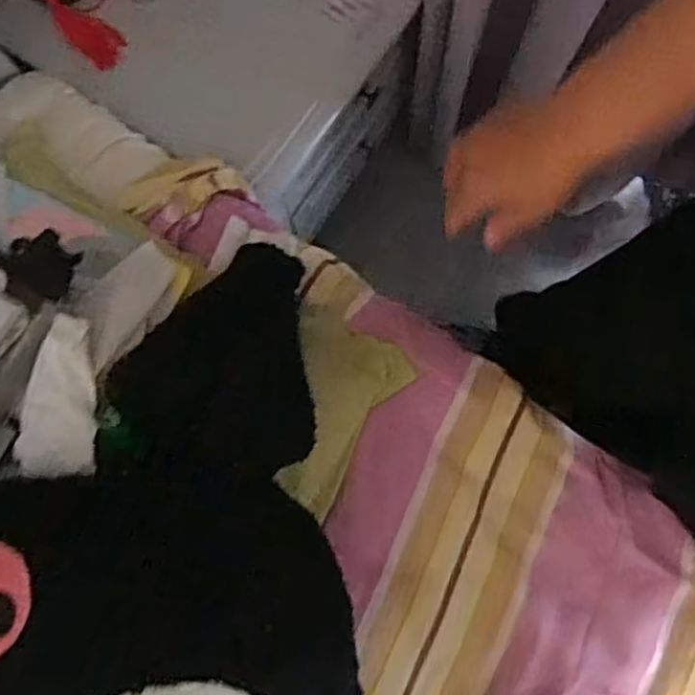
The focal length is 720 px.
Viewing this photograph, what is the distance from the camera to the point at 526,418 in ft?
2.264

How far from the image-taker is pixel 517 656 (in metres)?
0.660

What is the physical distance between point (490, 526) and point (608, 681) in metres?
0.156

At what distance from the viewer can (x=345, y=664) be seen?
1.722 ft

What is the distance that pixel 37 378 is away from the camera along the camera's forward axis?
55.9 cm

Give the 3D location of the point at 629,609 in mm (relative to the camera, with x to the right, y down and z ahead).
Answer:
(250, 224, 662)

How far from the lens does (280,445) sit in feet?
1.884

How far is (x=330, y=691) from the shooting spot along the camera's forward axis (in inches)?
20.05

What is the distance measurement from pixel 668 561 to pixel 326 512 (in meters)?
0.309

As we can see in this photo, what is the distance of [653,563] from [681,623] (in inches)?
2.07

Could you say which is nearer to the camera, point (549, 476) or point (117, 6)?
point (549, 476)

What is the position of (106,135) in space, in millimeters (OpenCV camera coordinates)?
(-247, -222, 728)

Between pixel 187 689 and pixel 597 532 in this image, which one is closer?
pixel 187 689

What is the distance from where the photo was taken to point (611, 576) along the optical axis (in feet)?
2.190

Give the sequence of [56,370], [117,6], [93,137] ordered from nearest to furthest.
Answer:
1. [56,370]
2. [93,137]
3. [117,6]

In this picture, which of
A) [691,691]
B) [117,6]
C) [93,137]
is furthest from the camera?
[117,6]

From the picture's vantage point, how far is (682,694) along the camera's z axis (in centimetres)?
65.1

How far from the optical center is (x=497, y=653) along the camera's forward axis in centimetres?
66.0

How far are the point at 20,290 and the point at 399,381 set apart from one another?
1.117 feet

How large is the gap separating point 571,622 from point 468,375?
229mm

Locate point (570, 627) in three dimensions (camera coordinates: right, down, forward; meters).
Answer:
(0.197, 0.238, 0.665)

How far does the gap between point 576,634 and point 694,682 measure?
104 millimetres

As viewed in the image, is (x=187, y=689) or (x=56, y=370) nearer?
(x=187, y=689)
